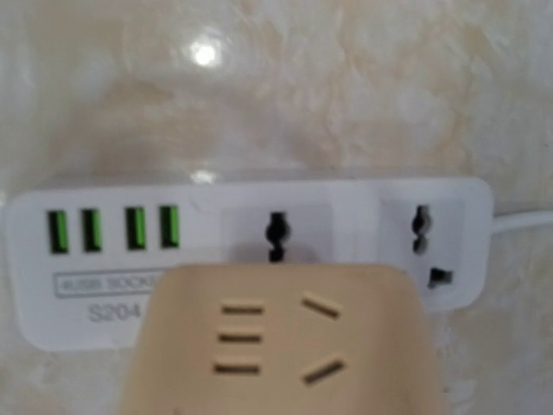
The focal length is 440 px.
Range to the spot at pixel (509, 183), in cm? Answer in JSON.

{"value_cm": 18.6}

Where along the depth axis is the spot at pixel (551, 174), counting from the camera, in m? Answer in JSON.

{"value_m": 0.192}

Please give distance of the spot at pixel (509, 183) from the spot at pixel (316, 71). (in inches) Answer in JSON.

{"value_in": 4.1}

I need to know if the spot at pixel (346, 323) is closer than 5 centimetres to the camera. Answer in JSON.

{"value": false}

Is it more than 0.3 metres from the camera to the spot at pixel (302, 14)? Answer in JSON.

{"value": false}

